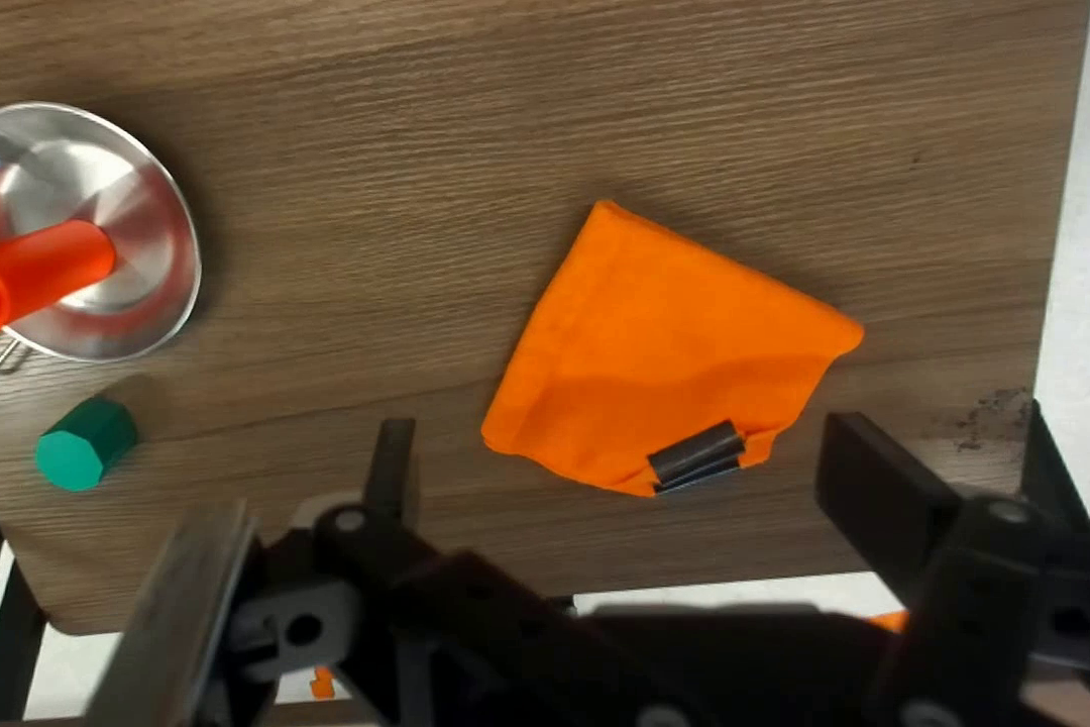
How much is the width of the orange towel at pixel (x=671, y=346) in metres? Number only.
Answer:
0.141
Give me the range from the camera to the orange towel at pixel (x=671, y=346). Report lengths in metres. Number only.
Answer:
0.385
